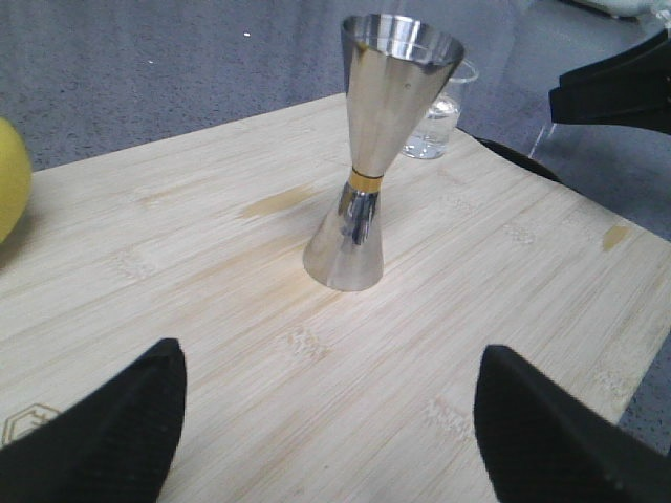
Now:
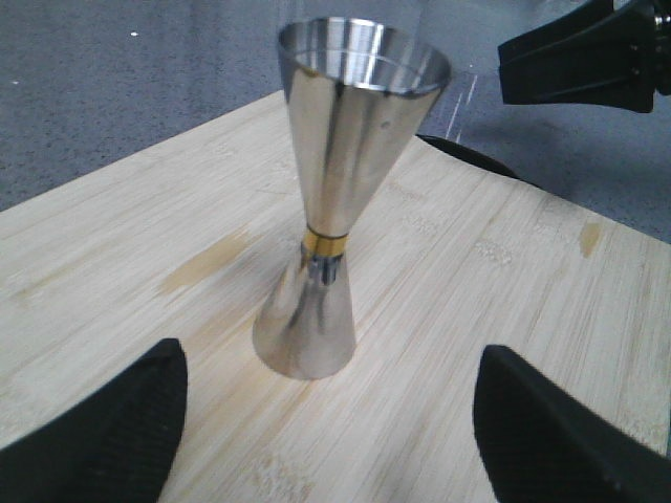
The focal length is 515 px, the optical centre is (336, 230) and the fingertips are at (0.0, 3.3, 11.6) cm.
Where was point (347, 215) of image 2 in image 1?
[382, 158]
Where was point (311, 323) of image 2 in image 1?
[347, 245]
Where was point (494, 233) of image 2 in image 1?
[523, 220]
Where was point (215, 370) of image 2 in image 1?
[272, 271]
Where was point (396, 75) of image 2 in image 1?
[426, 57]
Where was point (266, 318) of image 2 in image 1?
[314, 240]
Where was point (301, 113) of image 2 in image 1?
[354, 79]
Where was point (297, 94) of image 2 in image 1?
[353, 66]
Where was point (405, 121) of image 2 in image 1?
[426, 87]
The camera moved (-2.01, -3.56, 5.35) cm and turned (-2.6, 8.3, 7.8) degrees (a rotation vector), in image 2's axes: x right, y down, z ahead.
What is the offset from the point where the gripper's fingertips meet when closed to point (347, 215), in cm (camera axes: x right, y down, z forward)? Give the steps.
In image 1: (382, 158)
Lens distortion: small
Corrected for the turn = (382, 158) rotated by (2.6, -8.3, -7.8) degrees = (296, 134)
Disparity in y = 134 - 215 = -81 px
Pixels from centre = 134 - 230 = -96 px
Depth = (focal length * move down - pixels from centre * move ahead) / disparity = (515 * (-3.56) - (-96) * 5.35) / (-81) = (-1833.4 - (-513.6)) / (-81) = -1319.8 / (-81) = 16.3 cm
Right of the camera = (x - centre x) * depth / focal length = (347 - 336) * 16.3 / 515 = 0.3 cm
Down from the camera = (y - centre y) * depth / focal length = (215 - 230) * 16.3 / 515 = -0.5 cm
Offset = (right, down, depth) - fingertips = (0.3, -0.5, 16.3) - (0.0, 3.3, 11.6) = (0.3, -3.8, 4.7) cm
If I closed now, would that point be between the fingertips? no
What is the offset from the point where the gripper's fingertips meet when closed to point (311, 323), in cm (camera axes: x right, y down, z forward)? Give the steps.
In image 1: (347, 245)
Lens distortion: small
Corrected for the turn = (347, 245) rotated by (2.6, -8.3, -7.8) degrees = (273, 225)
Disparity in y = 225 - 323 = -98 px
Pixels from centre = 225 - 230 = -5 px
Depth = (focal length * move down - pixels from centre * move ahead) / disparity = (515 * (-3.56) - (-5) * 5.35) / (-98) = (-1833.4 - (-26.75)) / (-98) = -1806.65 / (-98) = 18.4 cm
Right of the camera = (x - centre x) * depth / focal length = (311 - 336) * 18.4 / 515 = -0.9 cm
Down from the camera = (y - centre y) * depth / focal length = (323 - 230) * 18.4 / 515 = 3.3 cm
Offset = (right, down, depth) - fingertips = (-0.9, 3.3, 18.4) - (0.0, 3.3, 11.6) = (-0.9, 0.0, 6.8) cm
If I closed now, would that point be between the fingertips? no
